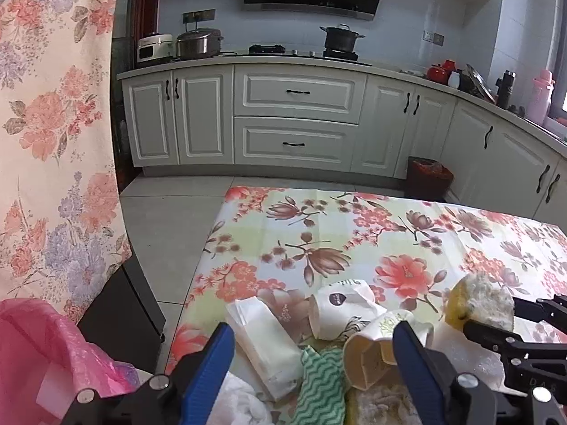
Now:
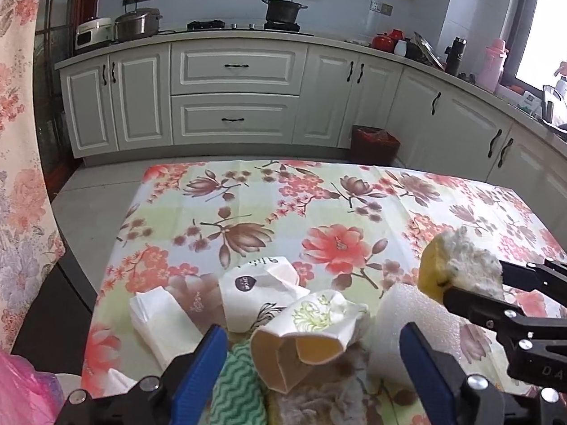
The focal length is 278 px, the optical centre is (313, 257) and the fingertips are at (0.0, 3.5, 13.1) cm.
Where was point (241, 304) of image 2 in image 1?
[333, 316]
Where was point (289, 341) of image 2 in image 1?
[375, 346]
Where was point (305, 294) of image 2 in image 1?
[384, 312]
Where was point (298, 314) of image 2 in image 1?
[383, 326]
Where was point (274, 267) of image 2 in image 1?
[358, 288]
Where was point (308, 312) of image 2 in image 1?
[390, 325]
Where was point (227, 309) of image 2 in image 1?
[319, 320]
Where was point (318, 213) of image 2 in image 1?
[388, 243]
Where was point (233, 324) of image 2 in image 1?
[325, 332]
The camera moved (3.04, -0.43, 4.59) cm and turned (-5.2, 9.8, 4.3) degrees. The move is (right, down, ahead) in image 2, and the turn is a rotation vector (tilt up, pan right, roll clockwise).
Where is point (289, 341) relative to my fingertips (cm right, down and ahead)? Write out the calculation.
In image 1: (375, 346)
Lens distortion: too large to triangulate
Depth ~ 15.7 cm
Right of the camera ~ -1.4 cm
Down from the camera ~ 4.9 cm
Offset = (right, down, depth) - fingertips = (-1.4, 4.9, 15.7) - (0.0, 3.5, 13.1) = (-1.4, 1.4, 2.6) cm
Between the fingers? no
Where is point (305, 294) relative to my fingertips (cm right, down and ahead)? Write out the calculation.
In image 1: (384, 312)
Lens distortion: too large to triangulate
Depth ~ 21.2 cm
Right of the camera = (x - centre x) * depth / focal length = (305 - 313) * 21.2 / 278 = -0.6 cm
Down from the camera = (y - centre y) * depth / focal length = (294 - 257) * 21.2 / 278 = 2.8 cm
Offset = (right, down, depth) - fingertips = (-0.6, 2.8, 21.2) - (0.0, 3.5, 13.1) = (-0.6, -0.7, 8.1) cm
Between the fingers? no
